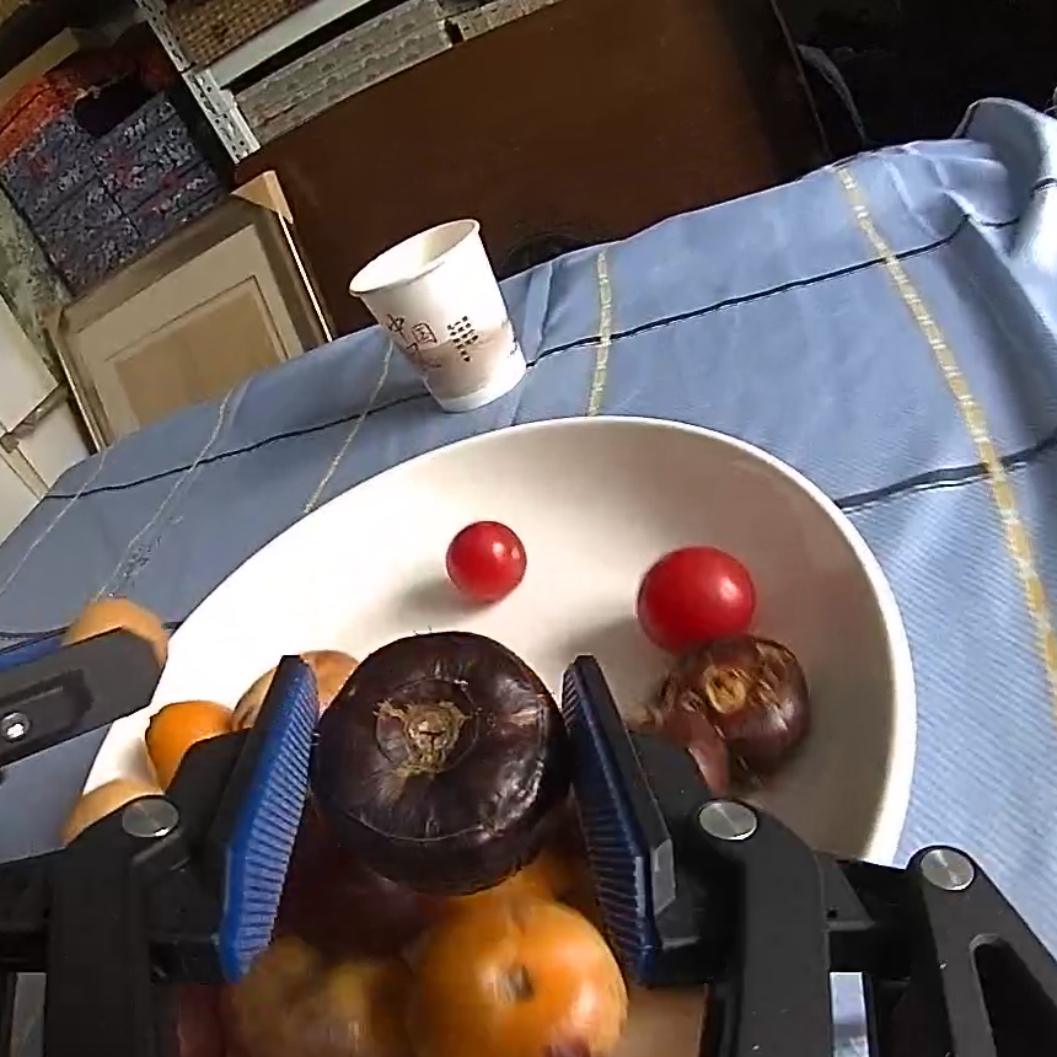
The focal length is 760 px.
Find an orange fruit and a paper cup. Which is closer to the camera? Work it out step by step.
Orange fruit: at (521, 992), depth ~ 11.6 cm
Paper cup: at (433, 293), depth ~ 35.6 cm
Comparison: 11.6 < 35.6
Closer: orange fruit
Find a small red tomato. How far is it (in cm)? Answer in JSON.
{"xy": [698, 599], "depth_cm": 18.3}
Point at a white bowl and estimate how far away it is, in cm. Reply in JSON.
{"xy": [596, 498], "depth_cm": 26.0}
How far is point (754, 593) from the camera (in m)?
0.185
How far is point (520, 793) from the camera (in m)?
0.103
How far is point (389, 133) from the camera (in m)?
1.130
